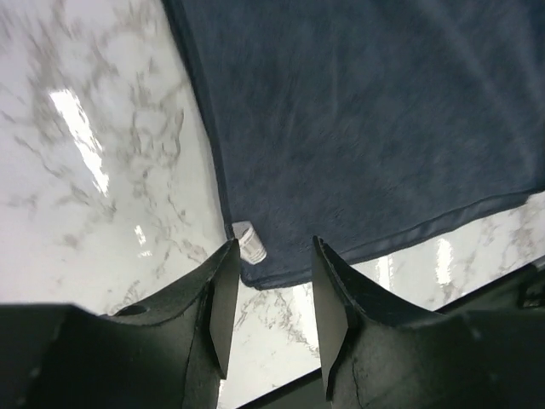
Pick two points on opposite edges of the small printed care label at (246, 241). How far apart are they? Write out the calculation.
Real size ~ 3.0 cm
Opposite edges: (237, 222), (257, 263)
Apparent size = sqrt((257 - 237)**2 + (263 - 222)**2) = 46 px
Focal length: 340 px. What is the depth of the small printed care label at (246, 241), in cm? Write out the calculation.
Depth = focal length * real size / apparent size = 340 * 3.0 / 46 = 22.2 cm
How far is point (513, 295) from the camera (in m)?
0.387
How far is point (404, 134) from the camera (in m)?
0.236
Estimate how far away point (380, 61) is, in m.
0.201
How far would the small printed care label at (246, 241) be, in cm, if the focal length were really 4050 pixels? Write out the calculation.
Depth = focal length * real size / apparent size = 4050 * 3.0 / 46 = 264.1 cm
